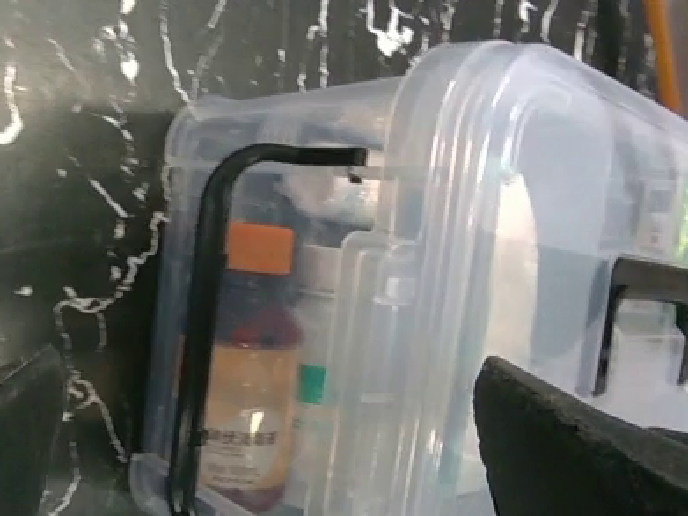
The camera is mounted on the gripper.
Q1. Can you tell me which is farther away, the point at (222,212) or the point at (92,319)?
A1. Of the two, the point at (222,212) and the point at (92,319), the farther is the point at (92,319).

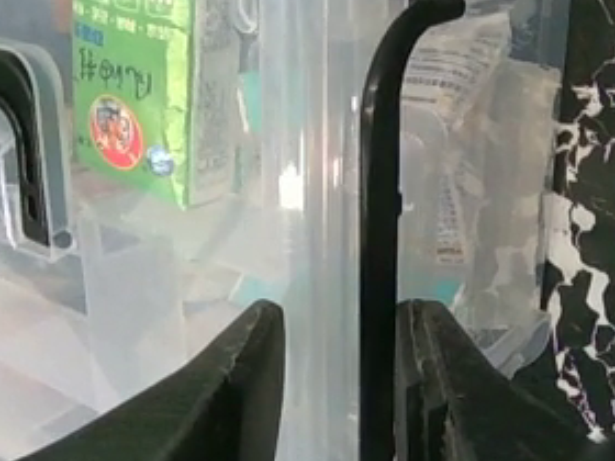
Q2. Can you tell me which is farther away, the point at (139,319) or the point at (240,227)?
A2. Of the two, the point at (139,319) and the point at (240,227), the farther is the point at (139,319).

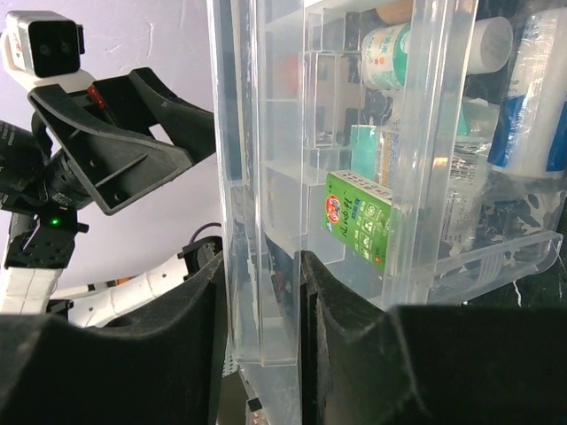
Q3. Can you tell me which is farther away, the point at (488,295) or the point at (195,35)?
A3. Of the two, the point at (488,295) and the point at (195,35), the farther is the point at (195,35).

